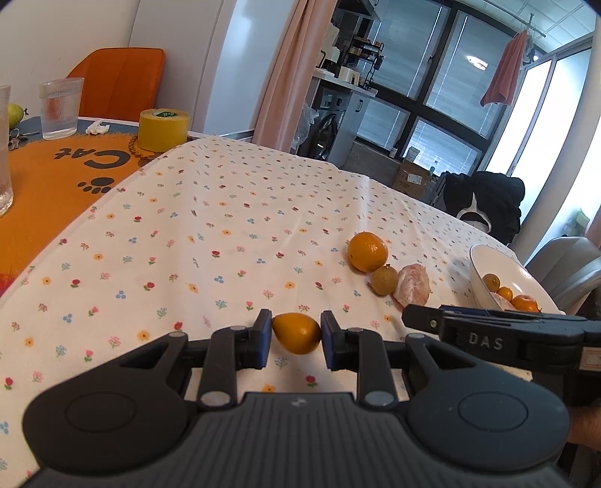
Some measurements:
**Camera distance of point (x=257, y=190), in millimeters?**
327

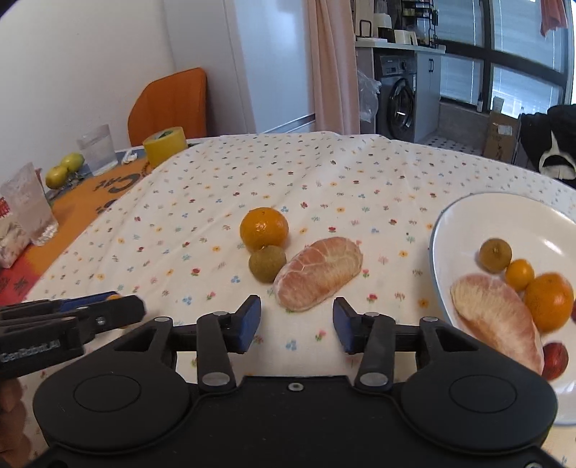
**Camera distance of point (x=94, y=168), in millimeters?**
464

